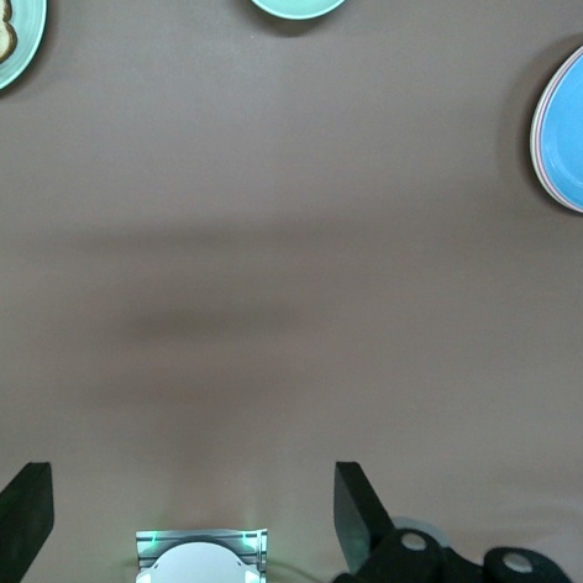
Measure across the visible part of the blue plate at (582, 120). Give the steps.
Physical span ≈ 16.4 cm
Edges: (573, 54), (573, 209)
Span in the image = 209 - 54 = 155 px
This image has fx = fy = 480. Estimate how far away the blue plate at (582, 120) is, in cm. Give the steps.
Depth = focal length · physical span / span in the image = 480 · 16.4 / 155 = 50.8 cm
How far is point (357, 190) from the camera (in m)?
0.551
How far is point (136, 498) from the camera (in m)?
0.683
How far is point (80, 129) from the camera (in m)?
0.521
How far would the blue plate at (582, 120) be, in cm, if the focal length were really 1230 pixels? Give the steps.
Depth = focal length · physical span / span in the image = 1230 · 16.4 / 155 = 130.1 cm
